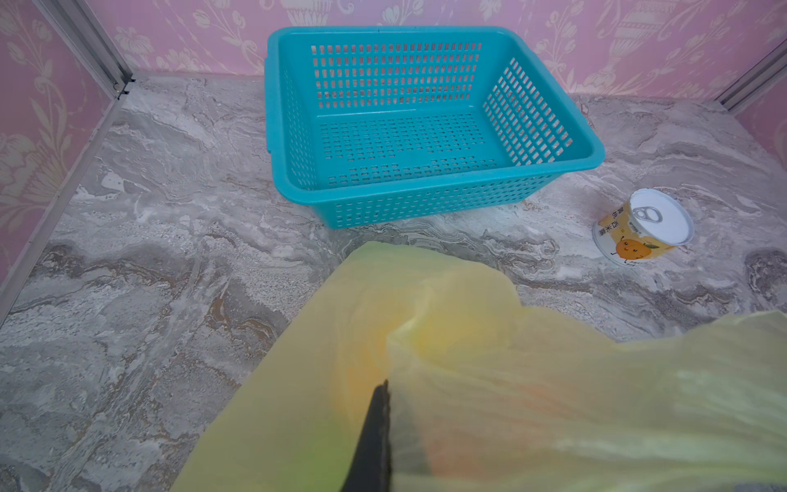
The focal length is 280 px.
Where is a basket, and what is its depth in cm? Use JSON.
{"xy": [419, 121], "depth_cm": 44.8}
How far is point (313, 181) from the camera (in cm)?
34.0
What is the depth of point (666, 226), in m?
0.32
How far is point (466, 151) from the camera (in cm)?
42.8
